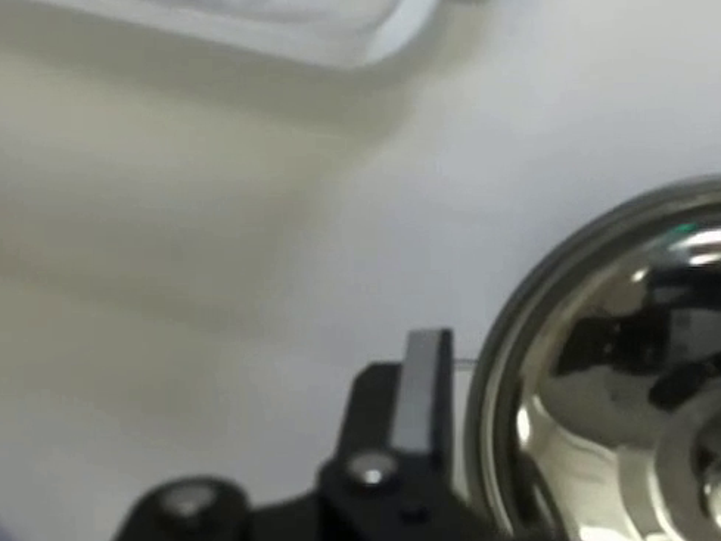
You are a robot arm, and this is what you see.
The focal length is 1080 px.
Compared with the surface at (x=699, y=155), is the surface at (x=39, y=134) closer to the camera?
no
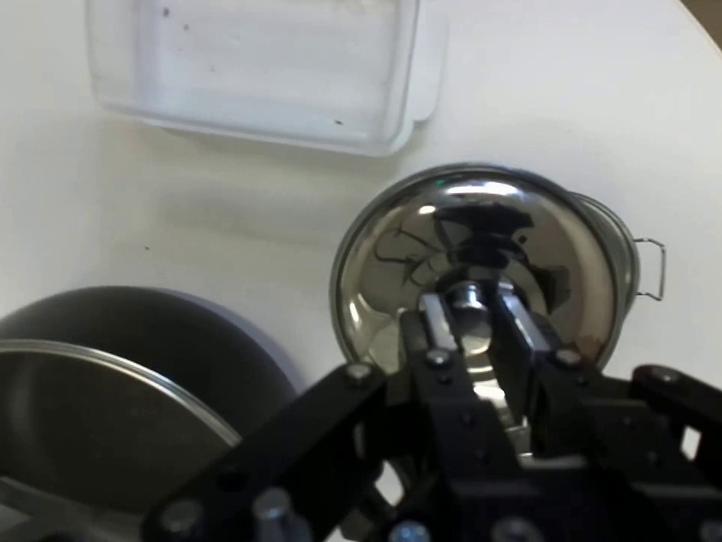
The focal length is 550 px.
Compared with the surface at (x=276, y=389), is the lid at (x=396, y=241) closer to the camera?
yes
